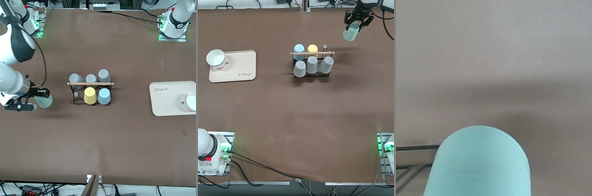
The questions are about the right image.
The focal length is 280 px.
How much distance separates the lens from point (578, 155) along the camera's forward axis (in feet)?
1.241

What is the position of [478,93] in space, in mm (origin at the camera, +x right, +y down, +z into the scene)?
(-21, -5, 382)

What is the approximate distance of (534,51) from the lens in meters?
0.365

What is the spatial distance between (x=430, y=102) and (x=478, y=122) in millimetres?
72

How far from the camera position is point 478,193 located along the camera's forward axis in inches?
5.10

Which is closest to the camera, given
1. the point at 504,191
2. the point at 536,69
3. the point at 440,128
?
the point at 504,191

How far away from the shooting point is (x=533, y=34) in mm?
362

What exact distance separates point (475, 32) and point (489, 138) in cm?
22.3

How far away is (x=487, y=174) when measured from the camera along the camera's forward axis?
14.4 centimetres

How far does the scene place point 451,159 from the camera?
16.0cm

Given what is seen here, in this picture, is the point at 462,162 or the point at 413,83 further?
the point at 413,83

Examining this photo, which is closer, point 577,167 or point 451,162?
point 451,162

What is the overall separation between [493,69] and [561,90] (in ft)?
0.302

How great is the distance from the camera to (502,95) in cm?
37.8

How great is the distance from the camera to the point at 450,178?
0.466ft

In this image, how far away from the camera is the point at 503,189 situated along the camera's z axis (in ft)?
0.447

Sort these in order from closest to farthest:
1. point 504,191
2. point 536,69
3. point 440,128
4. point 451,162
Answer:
point 504,191 < point 451,162 < point 536,69 < point 440,128

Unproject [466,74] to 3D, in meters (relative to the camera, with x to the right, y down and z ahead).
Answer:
(-0.036, -0.031, 0.380)

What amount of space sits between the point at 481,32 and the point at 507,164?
24.4cm

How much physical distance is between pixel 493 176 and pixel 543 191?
0.275m

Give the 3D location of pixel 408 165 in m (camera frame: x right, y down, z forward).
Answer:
(-0.126, 0.099, 0.407)

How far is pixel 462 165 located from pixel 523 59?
240 millimetres

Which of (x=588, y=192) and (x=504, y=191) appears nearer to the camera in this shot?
(x=504, y=191)
